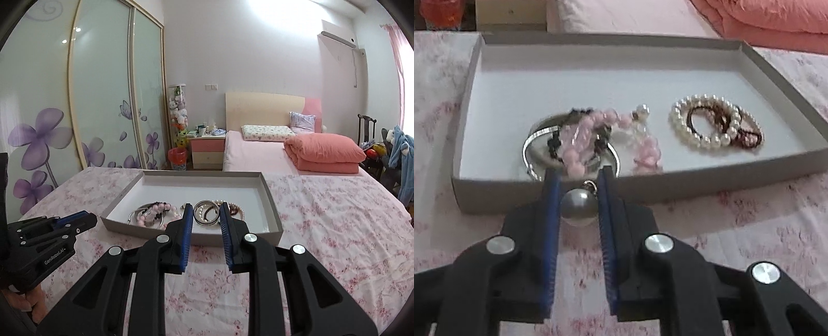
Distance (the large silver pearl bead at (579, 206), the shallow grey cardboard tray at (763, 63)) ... 0.345 m.
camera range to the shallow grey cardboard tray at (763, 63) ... 0.383 m.
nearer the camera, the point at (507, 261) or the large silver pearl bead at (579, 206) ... The point at (507, 261).
